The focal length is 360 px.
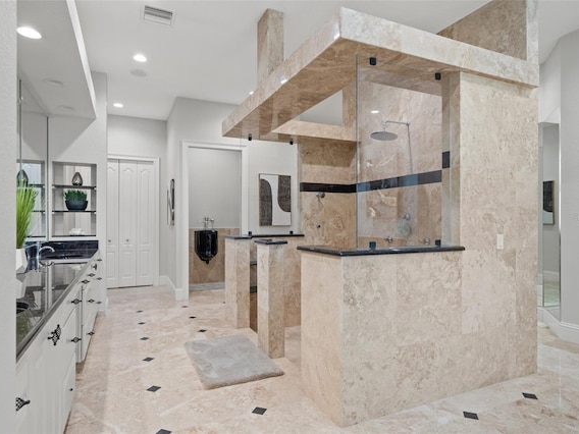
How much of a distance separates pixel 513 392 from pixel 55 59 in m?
4.37

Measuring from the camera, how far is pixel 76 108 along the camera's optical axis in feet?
13.4

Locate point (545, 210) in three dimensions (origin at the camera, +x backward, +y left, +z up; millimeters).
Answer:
(-4205, -2967, 78)

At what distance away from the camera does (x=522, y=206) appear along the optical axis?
2825 mm

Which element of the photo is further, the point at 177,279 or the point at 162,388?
the point at 177,279

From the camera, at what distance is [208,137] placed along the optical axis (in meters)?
5.61

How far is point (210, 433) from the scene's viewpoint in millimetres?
2078

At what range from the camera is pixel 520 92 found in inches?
111

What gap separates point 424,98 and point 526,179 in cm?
104

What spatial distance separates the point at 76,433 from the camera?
2053 millimetres

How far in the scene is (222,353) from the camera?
3256 millimetres

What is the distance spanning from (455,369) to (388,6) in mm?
2992

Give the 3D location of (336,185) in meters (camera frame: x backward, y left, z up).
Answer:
(-4.51, -0.59, 0.39)

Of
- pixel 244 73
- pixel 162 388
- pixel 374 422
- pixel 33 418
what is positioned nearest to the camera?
pixel 33 418

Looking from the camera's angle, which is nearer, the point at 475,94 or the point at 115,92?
the point at 475,94

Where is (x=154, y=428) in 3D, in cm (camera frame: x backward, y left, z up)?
(-212, 81, -126)

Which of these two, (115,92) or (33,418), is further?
(115,92)

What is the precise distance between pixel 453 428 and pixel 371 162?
1818 millimetres

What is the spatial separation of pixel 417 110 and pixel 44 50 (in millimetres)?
2937

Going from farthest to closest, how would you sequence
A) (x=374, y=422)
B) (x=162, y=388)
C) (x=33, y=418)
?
(x=162, y=388), (x=374, y=422), (x=33, y=418)

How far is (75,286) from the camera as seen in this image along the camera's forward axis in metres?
2.39

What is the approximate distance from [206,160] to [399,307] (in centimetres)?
556

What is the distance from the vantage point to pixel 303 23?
11.2 ft
